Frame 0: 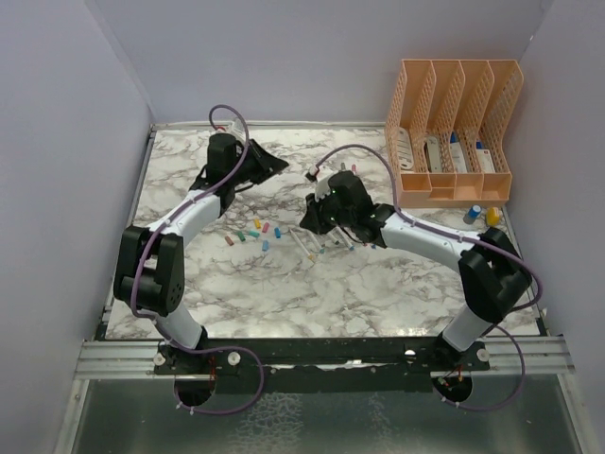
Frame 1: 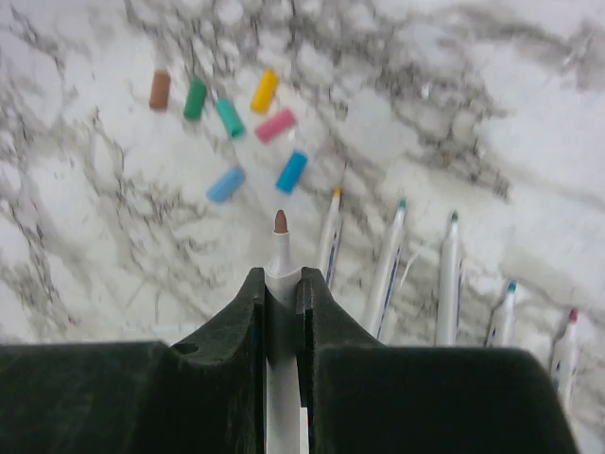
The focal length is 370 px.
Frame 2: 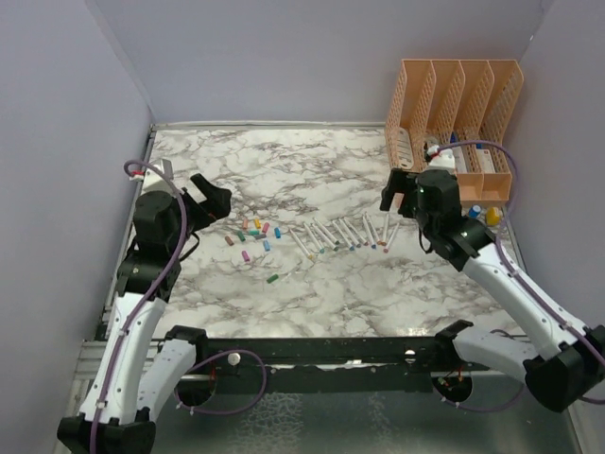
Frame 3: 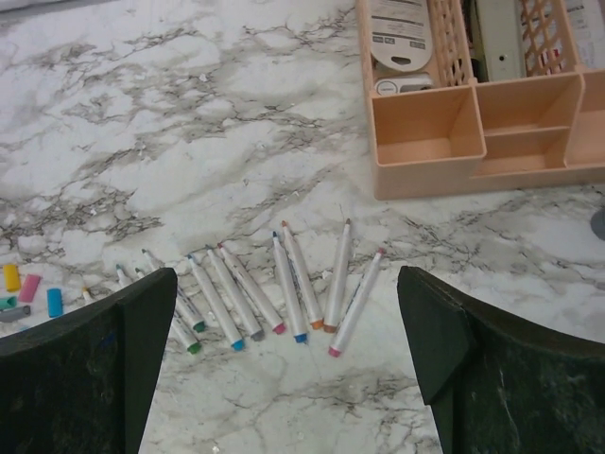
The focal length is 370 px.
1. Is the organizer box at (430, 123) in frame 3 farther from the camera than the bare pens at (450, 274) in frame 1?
Yes.
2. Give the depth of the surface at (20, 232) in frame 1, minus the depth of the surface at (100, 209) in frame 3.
-0.087 meters.
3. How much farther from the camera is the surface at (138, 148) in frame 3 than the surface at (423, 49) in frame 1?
0.183 meters.
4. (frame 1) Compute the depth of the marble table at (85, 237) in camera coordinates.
Approx. 0.320 meters.
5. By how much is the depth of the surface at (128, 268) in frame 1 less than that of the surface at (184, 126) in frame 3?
0.132 meters.
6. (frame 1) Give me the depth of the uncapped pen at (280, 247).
Approx. 0.142 meters.
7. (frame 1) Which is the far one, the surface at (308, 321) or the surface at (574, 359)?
The surface at (574, 359).
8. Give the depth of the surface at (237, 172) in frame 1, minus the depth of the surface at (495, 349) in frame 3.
0.201 meters.
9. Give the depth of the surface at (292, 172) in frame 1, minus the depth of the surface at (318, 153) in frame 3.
-0.135 meters.
